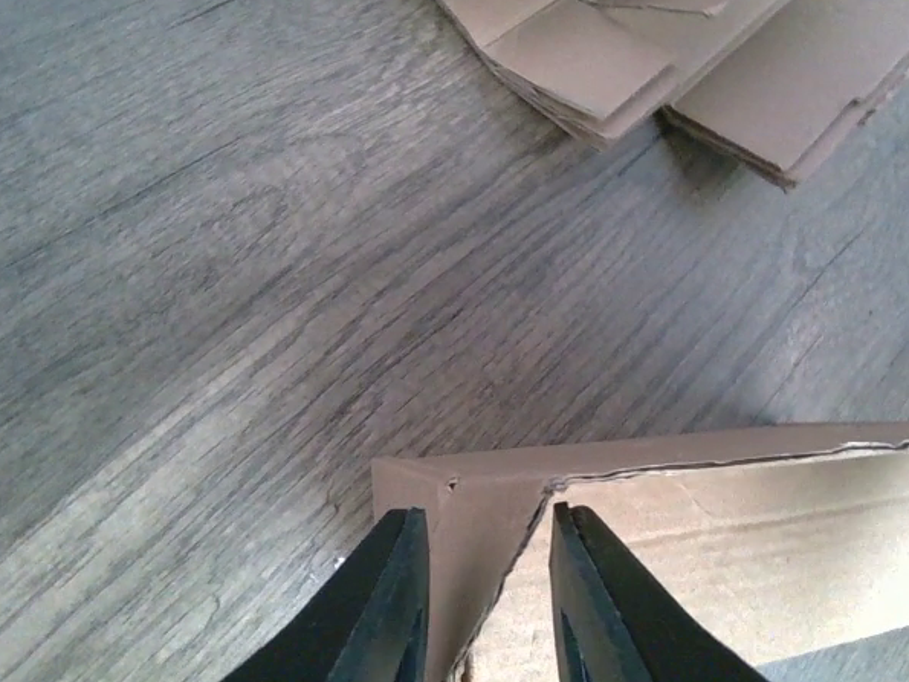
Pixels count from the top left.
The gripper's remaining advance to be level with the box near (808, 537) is 4.3 centimetres.
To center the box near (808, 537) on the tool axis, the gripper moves 8.1 centimetres right and 4.1 centimetres down.
